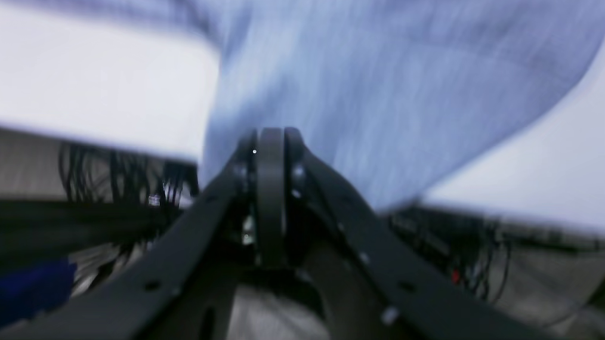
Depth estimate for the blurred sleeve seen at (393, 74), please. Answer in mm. Approximately 195 mm
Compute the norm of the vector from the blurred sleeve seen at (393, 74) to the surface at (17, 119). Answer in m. Approximately 0.208 m
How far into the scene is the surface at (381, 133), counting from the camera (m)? Approximately 0.192 m
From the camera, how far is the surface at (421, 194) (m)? Approximately 0.192 m
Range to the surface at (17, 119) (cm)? Approximately 16.9 cm
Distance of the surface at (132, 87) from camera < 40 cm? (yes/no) Yes
